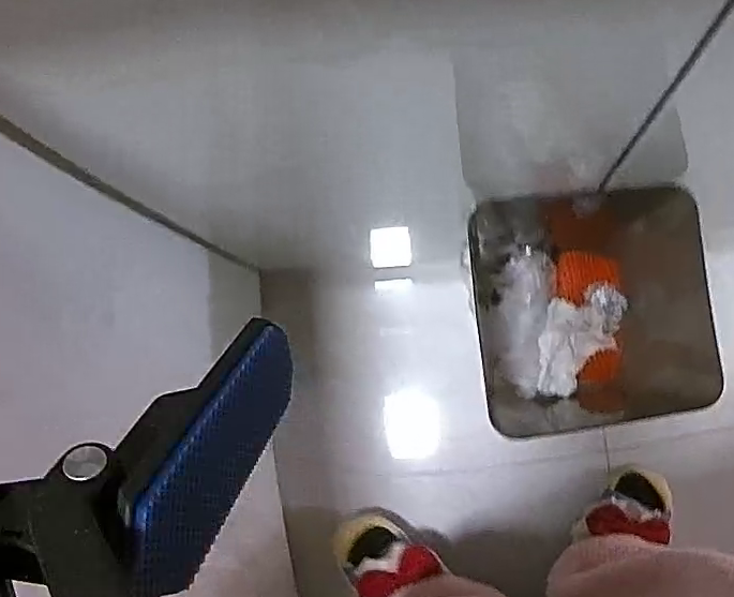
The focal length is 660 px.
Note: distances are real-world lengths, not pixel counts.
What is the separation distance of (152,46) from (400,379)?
657mm

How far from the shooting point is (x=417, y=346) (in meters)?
0.860

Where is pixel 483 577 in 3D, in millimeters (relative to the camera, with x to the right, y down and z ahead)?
(129, 379, 826)

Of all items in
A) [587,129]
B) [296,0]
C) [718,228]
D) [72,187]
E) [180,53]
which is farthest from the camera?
[718,228]

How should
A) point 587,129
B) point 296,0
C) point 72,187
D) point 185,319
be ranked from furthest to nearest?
1. point 185,319
2. point 72,187
3. point 587,129
4. point 296,0

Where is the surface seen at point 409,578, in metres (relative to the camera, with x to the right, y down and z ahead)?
(0.030, 0.340, 0.753)

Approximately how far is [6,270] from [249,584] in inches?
18.88

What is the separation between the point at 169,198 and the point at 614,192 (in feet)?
1.186

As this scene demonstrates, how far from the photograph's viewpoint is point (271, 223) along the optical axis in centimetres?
58.9

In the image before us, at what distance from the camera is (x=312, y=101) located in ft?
1.031

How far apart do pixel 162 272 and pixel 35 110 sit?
249 mm

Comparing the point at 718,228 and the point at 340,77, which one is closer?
the point at 340,77

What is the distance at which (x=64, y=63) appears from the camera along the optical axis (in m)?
0.257

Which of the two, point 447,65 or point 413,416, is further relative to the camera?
point 413,416

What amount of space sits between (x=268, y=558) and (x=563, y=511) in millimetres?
379

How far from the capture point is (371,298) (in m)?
0.873

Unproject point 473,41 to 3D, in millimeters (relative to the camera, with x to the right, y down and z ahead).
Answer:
(41, -105, 253)

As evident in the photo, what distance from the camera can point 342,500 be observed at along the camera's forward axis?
860mm

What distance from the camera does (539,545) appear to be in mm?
818

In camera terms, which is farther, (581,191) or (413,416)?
(413,416)

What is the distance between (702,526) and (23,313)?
2.726 feet

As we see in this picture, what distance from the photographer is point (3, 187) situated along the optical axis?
0.330 metres

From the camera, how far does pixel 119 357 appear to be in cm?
46.5
